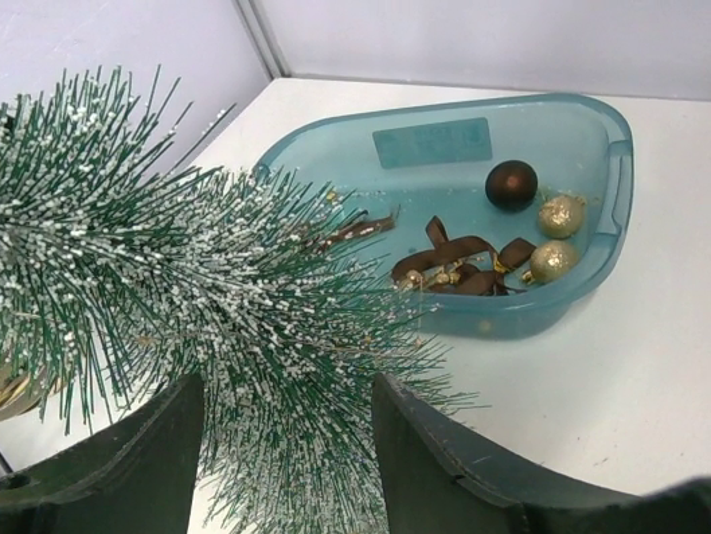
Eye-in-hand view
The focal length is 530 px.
Query: Along the direction of approach, how far does the gold ball located at (554, 258) lie ahead of the tips in millimeters? Return JSON.
Result: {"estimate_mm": 234}
Query: Would moving the gripper 750 mm in its pointing direction leave it still before the dark brown ball located at (512, 182)? Return JSON.
Result: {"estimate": false}
Query: quick check: the gold ball located at (554, 258) left or right of the tool tip
Return JSON.
Result: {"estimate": "right"}
Query: How far laterally do the gripper fingers have to travel to be aligned with the dark brown ball located at (512, 182) in millimeters? Return JSON. Positive means left.
Result: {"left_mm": -212}
